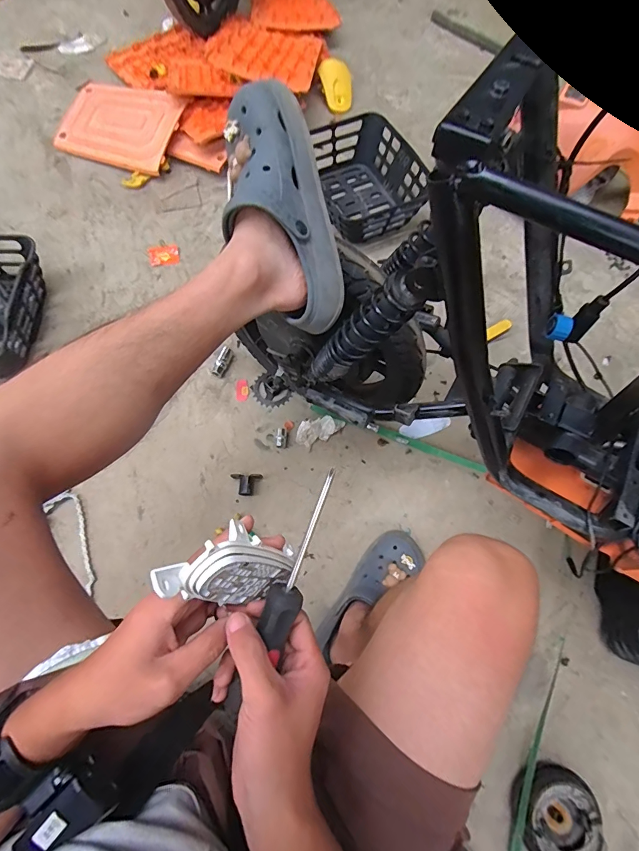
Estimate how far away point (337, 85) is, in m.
1.194
